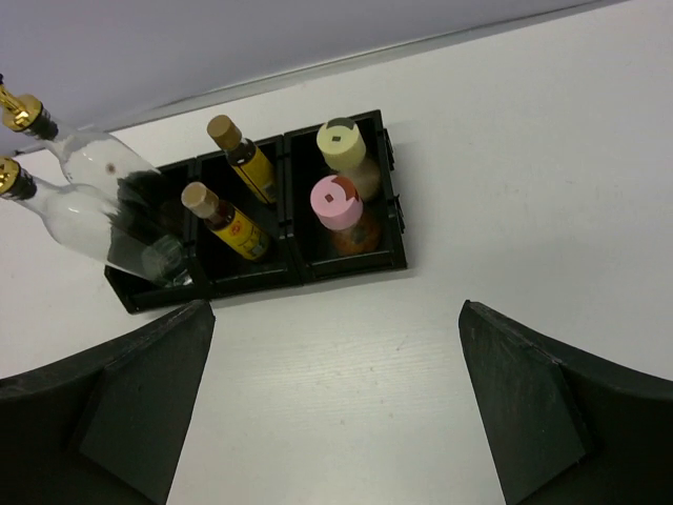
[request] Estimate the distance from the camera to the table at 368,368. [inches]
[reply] The camera is 17.7 in from the table at 368,368.
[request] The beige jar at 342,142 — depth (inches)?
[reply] It's 17.1 in away.
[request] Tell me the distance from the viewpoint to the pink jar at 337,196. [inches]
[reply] Looks like 16.3 in.
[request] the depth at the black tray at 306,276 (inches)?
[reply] Close to 18.7 in.
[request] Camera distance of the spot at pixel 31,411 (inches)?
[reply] I'd estimate 2.5 in.
